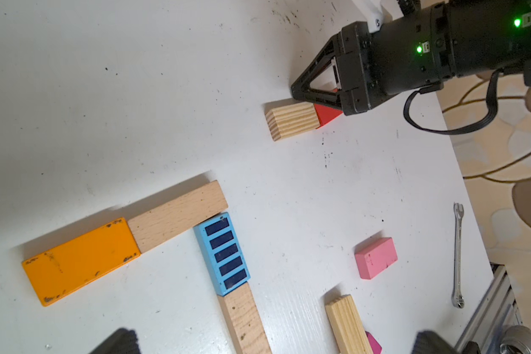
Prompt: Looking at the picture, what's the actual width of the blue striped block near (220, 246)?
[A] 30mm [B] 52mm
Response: A

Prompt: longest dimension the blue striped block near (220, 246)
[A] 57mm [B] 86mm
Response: A

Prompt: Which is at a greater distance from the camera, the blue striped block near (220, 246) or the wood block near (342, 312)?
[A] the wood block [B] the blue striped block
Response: A

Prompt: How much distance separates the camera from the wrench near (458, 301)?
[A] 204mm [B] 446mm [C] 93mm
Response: B

